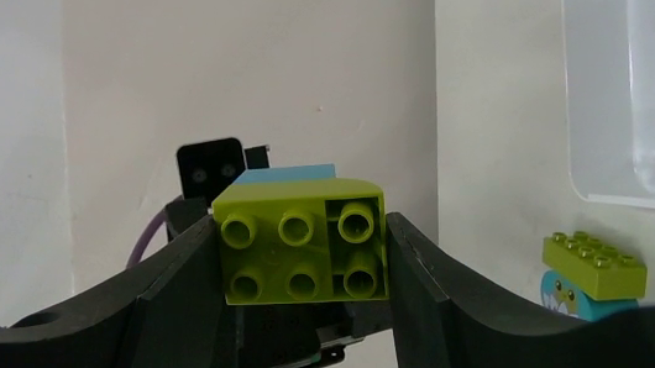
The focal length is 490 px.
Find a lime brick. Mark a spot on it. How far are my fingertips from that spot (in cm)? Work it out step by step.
Where the fingertips would meet: pixel (306, 222), depth ≈ 14.9 cm
Lime brick: pixel (595, 266), depth ≈ 29.5 cm
Forward = object depth − fingertip depth = 29.5 − 14.9 = 14.6 cm
Right of the fingertips ≈ 17.0 cm
Down from the fingertips ≈ 4.6 cm
Total distance = √(forward² + right² + down²) = √(14.6² + 17.0² + 4.6²) = 22.9 cm
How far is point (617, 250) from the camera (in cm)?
31.1
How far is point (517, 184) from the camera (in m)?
0.46
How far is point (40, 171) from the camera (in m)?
0.73
